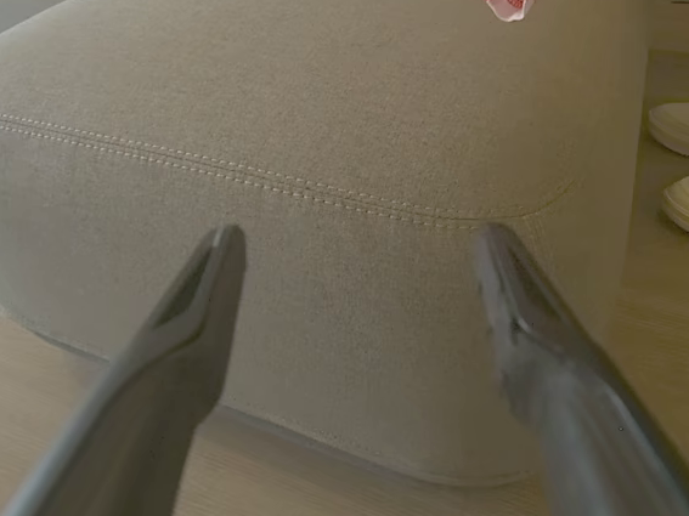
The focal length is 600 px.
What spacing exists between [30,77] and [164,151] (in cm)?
15.5

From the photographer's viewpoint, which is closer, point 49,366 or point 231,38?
point 231,38

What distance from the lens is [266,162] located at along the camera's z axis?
1.188 ft

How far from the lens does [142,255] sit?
1.396 ft

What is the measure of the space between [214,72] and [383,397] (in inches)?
9.77

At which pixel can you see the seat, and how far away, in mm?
[284,80], 393 mm

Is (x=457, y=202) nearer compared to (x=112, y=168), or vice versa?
(x=457, y=202)

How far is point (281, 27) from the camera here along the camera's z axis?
44.1 centimetres

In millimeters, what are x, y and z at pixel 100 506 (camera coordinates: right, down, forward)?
(-25, 25, 65)

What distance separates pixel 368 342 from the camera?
0.375 m

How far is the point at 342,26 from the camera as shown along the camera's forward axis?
0.434 m

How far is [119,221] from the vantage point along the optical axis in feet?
1.368

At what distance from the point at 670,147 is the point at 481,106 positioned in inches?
28.34

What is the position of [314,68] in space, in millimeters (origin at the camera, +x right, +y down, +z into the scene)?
(-22, -129, 398)

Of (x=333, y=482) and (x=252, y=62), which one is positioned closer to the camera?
(x=252, y=62)

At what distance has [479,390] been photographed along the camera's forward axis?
373 mm

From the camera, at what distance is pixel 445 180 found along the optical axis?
33.6cm

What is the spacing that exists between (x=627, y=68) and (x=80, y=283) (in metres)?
0.473
